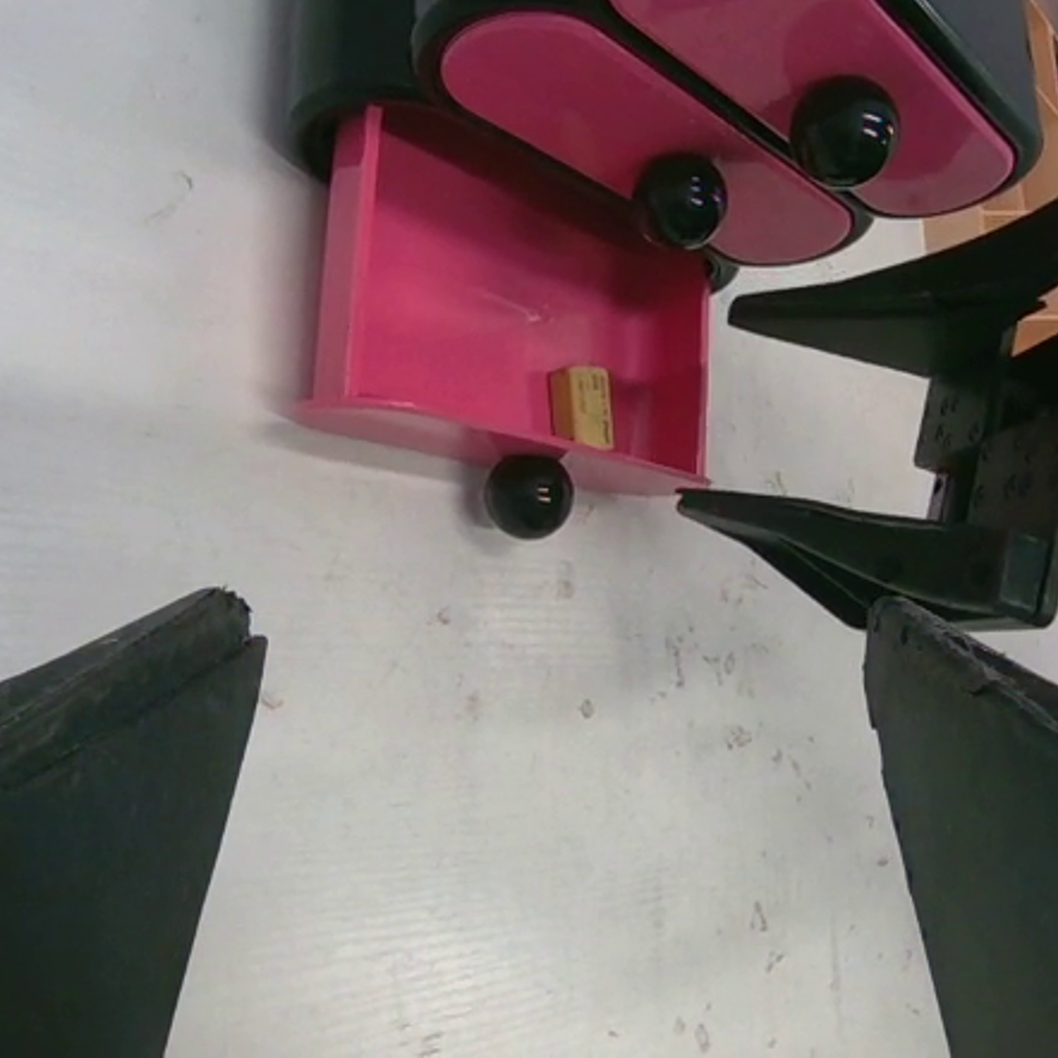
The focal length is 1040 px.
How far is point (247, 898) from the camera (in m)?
0.28
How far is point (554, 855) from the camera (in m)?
0.37
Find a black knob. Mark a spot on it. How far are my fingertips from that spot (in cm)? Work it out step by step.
Where the fingertips would meet: at (554, 614), depth ≈ 14.9 cm
Black knob: at (846, 123), depth ≈ 28.1 cm
Forward = object depth − fingertip depth = 28.1 − 14.9 = 13.2 cm
Right of the fingertips ≈ 7.5 cm
Down from the fingertips ≈ -11.9 cm
Total distance = √(forward² + right² + down²) = √(13.2² + 7.5² + (-11.9)²) = 19.3 cm
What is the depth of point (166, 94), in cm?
30.5
